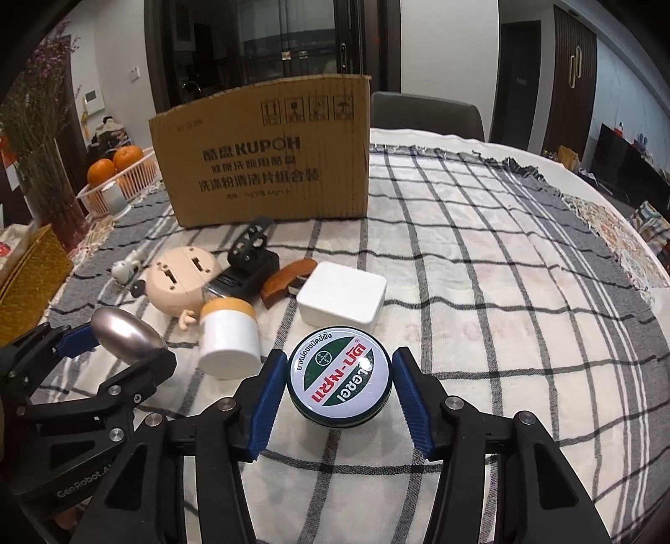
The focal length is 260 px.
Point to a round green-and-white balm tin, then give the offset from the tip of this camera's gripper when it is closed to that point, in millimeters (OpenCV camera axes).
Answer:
(340, 373), offset (0, 0, -22)

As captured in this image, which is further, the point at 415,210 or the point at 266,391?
the point at 415,210

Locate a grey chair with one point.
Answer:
(427, 115)

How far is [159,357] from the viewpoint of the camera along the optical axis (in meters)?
0.111

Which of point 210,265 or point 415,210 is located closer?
point 210,265

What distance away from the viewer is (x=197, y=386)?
0.488 ft

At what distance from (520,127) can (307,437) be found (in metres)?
3.409

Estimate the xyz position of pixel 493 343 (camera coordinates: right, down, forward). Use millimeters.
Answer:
(114, 41, 163)

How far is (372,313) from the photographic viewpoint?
16.3cm

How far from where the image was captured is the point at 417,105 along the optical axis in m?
0.601

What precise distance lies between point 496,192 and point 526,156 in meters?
0.434

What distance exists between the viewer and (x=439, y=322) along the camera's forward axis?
179mm

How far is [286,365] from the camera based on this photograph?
11.1 cm

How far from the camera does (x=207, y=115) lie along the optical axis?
178mm

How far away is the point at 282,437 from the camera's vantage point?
12.9 centimetres

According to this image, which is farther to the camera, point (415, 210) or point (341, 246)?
point (415, 210)

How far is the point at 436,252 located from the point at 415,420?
0.611 ft

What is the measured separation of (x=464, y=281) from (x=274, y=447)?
19.4 centimetres

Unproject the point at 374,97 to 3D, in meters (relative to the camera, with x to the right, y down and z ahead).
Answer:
(0.104, -0.558, 0.601)

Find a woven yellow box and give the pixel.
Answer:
(29, 272)
